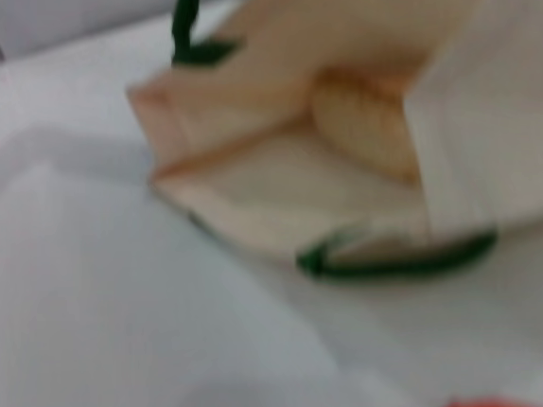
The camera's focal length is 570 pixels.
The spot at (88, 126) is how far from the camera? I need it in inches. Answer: 19.6 inches or so.
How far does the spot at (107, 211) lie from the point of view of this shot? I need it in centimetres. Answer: Around 41.0 centimetres.
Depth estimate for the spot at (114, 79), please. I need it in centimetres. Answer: Roughly 55.7 centimetres from the viewpoint.
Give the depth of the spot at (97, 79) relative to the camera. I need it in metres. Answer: Around 0.560 metres.
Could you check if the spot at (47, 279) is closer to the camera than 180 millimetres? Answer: No.
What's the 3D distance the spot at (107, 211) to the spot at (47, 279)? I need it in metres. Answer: It comes to 0.065 metres.
